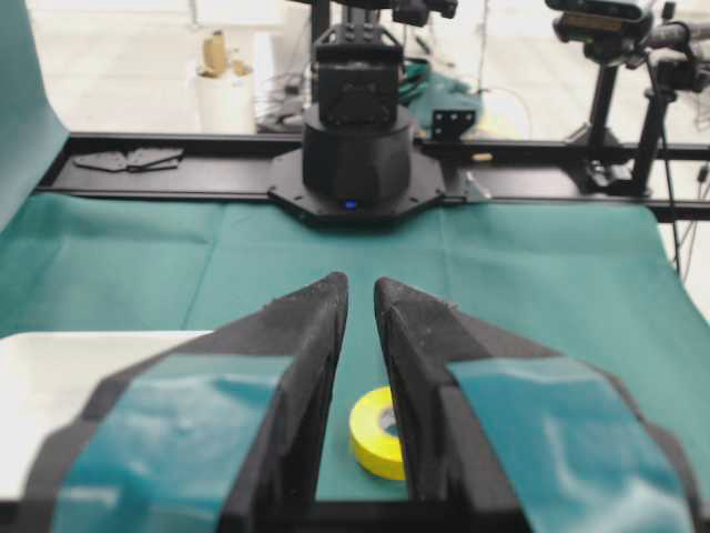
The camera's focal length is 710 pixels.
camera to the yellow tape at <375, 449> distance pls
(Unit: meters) 0.473 m
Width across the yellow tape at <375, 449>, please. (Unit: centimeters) 2.8 cm
